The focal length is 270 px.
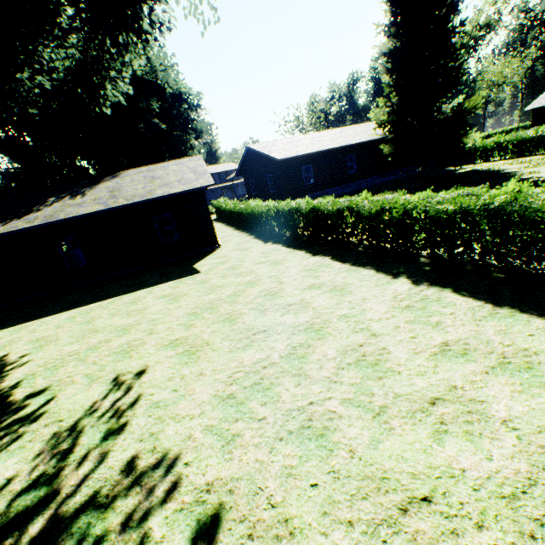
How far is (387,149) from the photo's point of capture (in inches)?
957

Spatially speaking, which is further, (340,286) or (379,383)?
(340,286)

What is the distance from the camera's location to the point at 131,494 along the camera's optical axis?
10.7 ft

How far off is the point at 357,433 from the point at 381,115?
2932 centimetres

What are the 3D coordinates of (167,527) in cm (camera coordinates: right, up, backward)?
(-110, -266, -284)

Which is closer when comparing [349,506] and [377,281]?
[349,506]

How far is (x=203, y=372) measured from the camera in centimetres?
520

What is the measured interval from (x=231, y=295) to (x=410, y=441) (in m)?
6.40

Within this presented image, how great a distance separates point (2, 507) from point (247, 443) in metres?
3.21

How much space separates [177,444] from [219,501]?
3.61 feet

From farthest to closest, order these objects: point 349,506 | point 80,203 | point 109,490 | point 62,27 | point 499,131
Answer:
point 499,131 → point 80,203 → point 62,27 → point 109,490 → point 349,506

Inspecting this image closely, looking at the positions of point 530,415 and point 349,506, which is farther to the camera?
point 530,415

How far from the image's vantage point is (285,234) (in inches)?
621

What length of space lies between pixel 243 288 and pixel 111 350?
4.04m

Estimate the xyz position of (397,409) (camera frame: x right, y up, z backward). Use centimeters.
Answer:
(162, -177, -353)

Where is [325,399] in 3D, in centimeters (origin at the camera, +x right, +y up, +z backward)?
(77, -184, -393)

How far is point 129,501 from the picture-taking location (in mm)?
3188

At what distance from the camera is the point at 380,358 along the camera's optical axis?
4484 millimetres

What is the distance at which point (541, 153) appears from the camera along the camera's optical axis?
23.9 meters

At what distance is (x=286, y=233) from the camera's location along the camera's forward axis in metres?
16.0

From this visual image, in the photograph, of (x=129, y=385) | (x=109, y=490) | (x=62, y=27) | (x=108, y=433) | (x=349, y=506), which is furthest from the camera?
(x=62, y=27)

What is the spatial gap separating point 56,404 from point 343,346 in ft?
18.5

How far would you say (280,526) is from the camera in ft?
8.61
